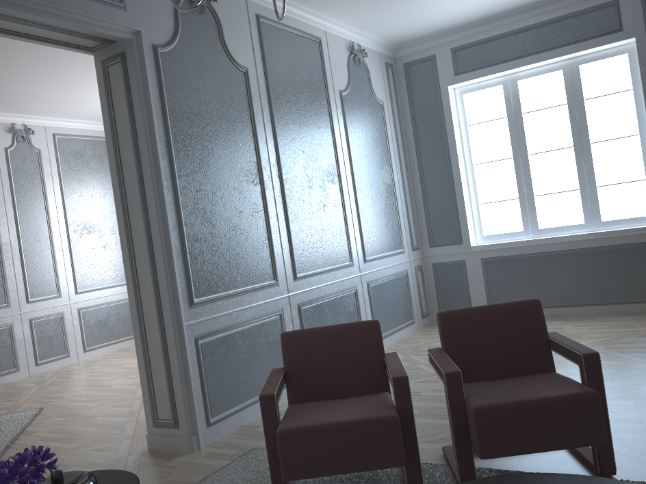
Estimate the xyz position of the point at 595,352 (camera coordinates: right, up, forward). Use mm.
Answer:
(1000, -405, 2242)

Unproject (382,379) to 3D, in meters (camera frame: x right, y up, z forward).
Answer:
(0.26, -0.60, 2.64)

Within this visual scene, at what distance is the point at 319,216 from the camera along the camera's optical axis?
449 centimetres

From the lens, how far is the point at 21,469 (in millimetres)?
1531

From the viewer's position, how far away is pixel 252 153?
12.8 feet

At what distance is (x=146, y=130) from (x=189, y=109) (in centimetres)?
37

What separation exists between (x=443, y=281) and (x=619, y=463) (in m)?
3.64

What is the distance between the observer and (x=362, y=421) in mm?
2184

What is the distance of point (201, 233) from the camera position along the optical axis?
341 cm

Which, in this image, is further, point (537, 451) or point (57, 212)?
point (57, 212)

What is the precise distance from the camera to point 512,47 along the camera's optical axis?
5439 mm

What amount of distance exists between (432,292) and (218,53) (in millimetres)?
3346

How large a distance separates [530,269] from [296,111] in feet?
8.70

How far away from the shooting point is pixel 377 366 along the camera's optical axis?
265 cm

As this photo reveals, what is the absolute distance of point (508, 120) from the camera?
5.68 meters

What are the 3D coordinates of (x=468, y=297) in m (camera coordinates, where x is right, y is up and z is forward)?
(1.40, -0.53, 5.85)

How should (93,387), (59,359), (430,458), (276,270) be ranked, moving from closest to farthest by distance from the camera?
(430,458)
(276,270)
(93,387)
(59,359)

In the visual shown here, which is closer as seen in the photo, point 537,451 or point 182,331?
point 537,451

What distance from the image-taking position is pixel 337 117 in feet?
16.1

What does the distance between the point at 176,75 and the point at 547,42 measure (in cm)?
346

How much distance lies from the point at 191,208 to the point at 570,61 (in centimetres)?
381

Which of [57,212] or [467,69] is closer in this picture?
[467,69]

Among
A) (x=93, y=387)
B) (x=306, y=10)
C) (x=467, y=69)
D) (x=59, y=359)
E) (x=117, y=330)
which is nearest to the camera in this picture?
(x=306, y=10)
